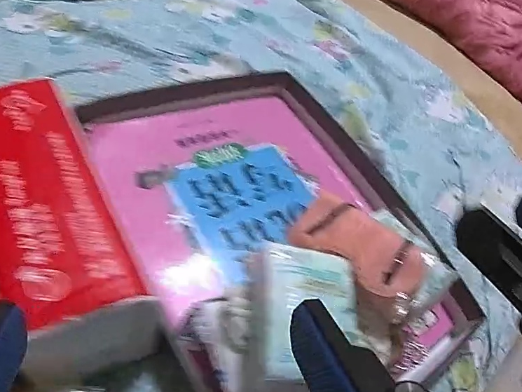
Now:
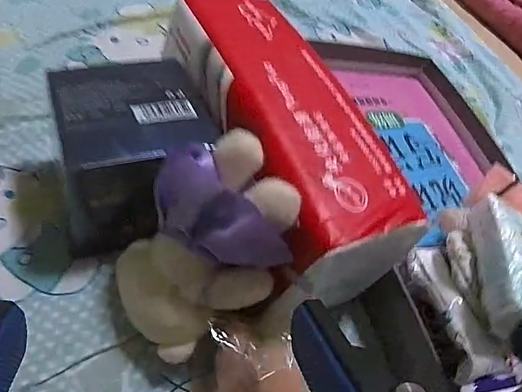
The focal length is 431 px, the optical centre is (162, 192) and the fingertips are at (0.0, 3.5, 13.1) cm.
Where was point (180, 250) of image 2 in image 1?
out of view
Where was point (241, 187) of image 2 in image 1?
out of view
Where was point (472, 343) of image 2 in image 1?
out of view
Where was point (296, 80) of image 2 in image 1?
[34, 172]
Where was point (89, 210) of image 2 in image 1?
out of view
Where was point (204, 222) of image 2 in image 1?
out of view
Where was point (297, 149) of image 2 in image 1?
[2, 248]
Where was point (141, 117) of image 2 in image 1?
out of view
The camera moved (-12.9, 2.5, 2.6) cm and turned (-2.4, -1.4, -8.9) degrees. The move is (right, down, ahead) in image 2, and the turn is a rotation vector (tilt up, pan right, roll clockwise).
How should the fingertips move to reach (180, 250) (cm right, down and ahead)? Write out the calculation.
Same point in image 1: out of view, so can't triangulate
Estimated depth: about 17.2 cm
Right of the camera = (x - centre x) * depth / focal length = (180 - 162) * 17.2 / 431 = 0.7 cm
Down from the camera = (y - centre y) * depth / focal length = (250 - 192) * 17.2 / 431 = 2.3 cm
From the fingertips = (right, down, depth) - fingertips = (0.7, 2.3, 17.2) - (0.0, 3.5, 13.1) = (0.7, -1.2, 4.1) cm
Between the fingers? no
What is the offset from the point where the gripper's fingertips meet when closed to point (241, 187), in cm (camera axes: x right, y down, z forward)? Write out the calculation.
Same point in image 1: out of view, so can't triangulate
Estimated depth: about 16.1 cm
Right of the camera = (x - centre x) * depth / focal length = (241 - 162) * 16.1 / 431 = 3.0 cm
Down from the camera = (y - centre y) * depth / focal length = (187 - 192) * 16.1 / 431 = -0.2 cm
From the fingertips = (right, down, depth) - fingertips = (3.0, -0.2, 16.1) - (0.0, 3.5, 13.1) = (3.0, -3.7, 3.0) cm
Between the fingers? no
